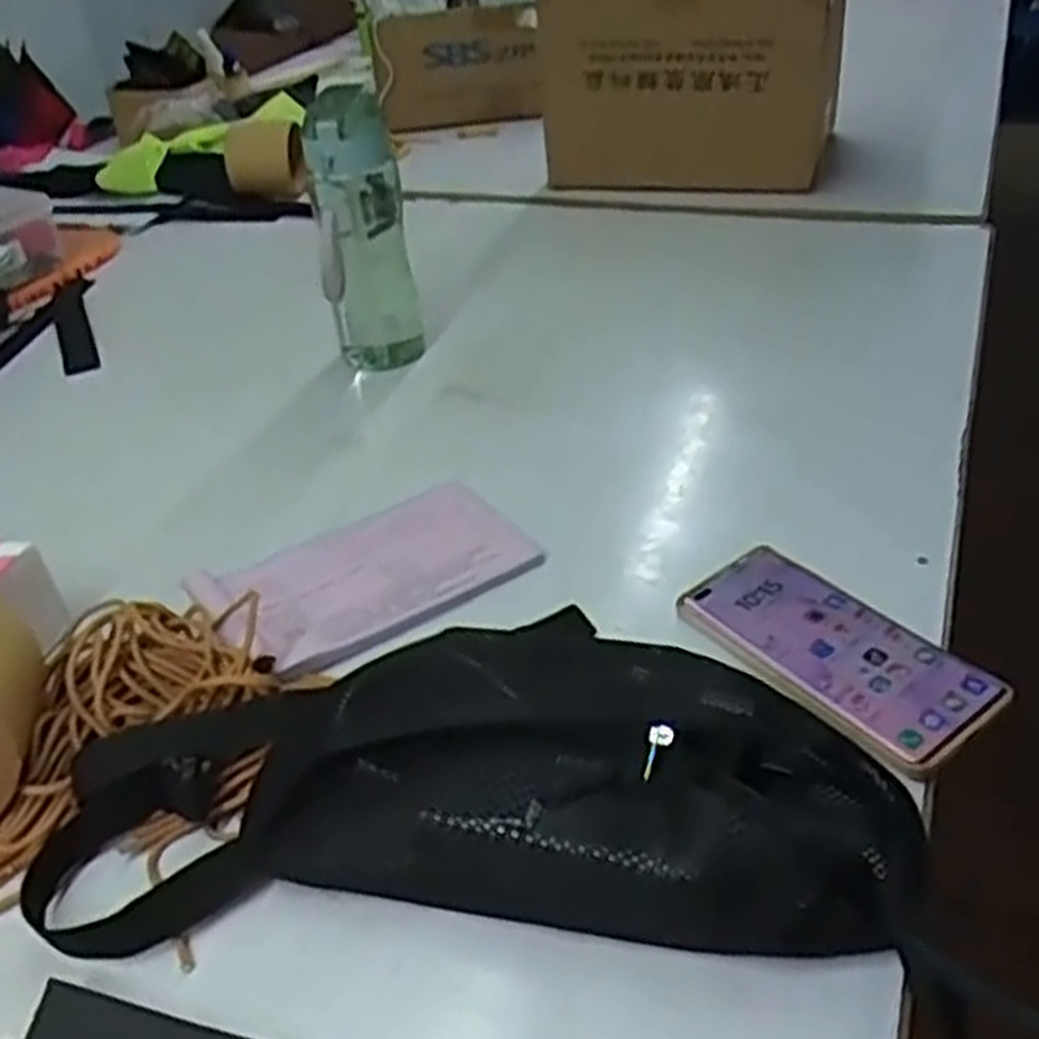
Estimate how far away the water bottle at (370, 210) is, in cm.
82.1
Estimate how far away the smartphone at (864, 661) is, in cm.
54.7
